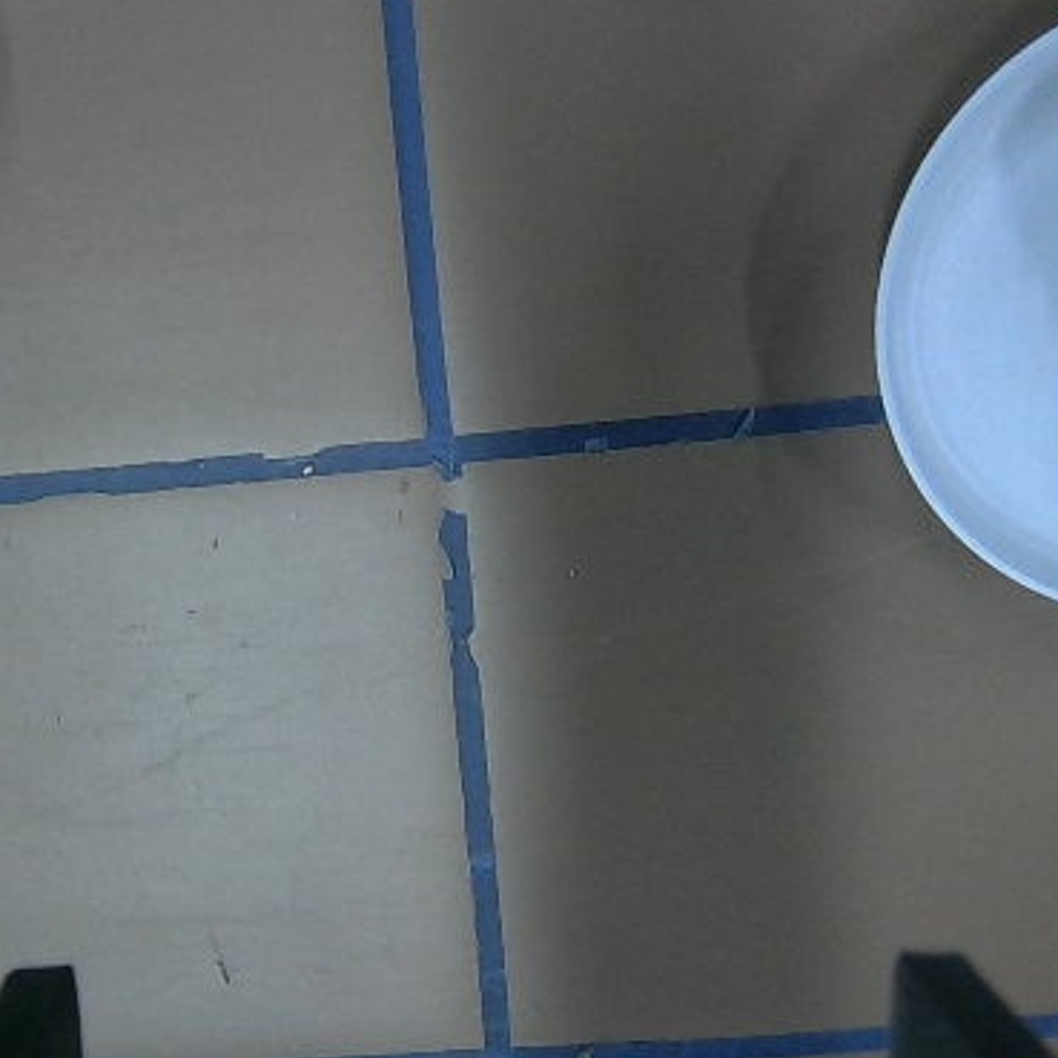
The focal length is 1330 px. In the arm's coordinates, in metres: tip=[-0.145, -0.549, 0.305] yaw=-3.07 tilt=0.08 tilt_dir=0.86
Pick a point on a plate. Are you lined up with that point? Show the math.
Plate: pixel (1022, 368)
Going straight down, the gripper lands at: (460, 529)
Offset right in the picture ≈ 0.188 m
Offset up in the picture ≈ 0.053 m
Picture right, in the arm's axes = (cos(yaw), sin(yaw)) = (cos(-3.07), sin(-3.07)) = (-0.997, -0.072)
Picture up, in the arm's axes = (-sin(yaw), cos(yaw)) = (0.072, -0.997)
Move = offset right × picture right + offset up × picture up = 0.188 × (-0.997, -0.072) + 0.053 × (0.072, -0.997) = (-0.184, -0.066) m
Target = tip + move = (-0.145, -0.549) + (-0.184, -0.066) = (-0.329, -0.615) m
Length of the move = √((-0.184)² + (-0.066)²) = 0.195 m
Lined up (within 0.02 m)? 0.195 ≥ 0.02, so no
